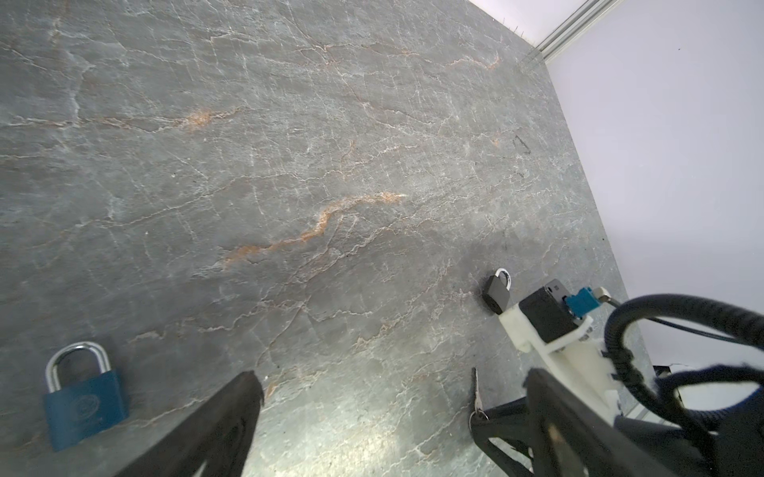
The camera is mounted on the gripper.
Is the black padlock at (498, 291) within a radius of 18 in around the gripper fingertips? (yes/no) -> yes
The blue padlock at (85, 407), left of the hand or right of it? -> left
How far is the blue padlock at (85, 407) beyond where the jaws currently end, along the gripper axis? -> ~0.020 m
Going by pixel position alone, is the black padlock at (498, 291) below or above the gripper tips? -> above
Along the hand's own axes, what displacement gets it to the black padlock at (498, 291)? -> right: 0.129 m, then down: 0.101 m, then forward: 0.182 m
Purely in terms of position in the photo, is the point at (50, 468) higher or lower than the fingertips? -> lower
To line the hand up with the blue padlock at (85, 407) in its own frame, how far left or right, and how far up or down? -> left: 0.143 m, then down: 0.038 m
